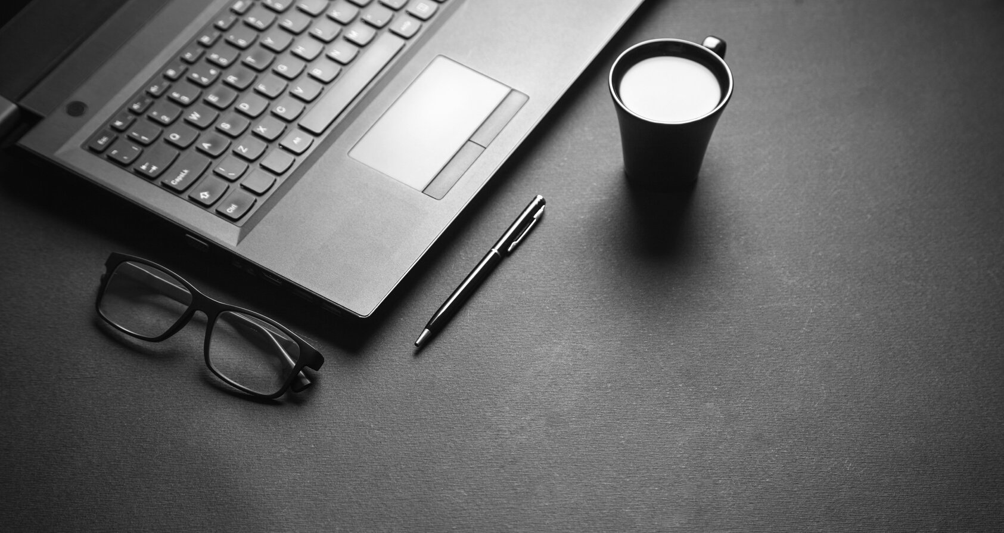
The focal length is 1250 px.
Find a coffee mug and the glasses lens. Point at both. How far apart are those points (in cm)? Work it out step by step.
Coffee mug: pixel (668, 108), depth ≈ 73.2 cm
Glasses lens: pixel (143, 299), depth ≈ 79.5 cm
Difference across the image ≈ 34.3 cm
Depth difference = 79.5 - 73.2 = 6.3 cm
Total distance = sqrt(difference across the image^2 + depth difference^2) = sqrt(34.3^2 + 6.3^2) = 34.9 cm
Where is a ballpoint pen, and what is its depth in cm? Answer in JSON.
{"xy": [485, 267], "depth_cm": 77.5}
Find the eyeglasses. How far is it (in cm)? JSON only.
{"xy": [227, 327], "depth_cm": 78.2}
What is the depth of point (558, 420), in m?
0.739
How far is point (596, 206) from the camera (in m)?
0.796
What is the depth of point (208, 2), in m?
0.844
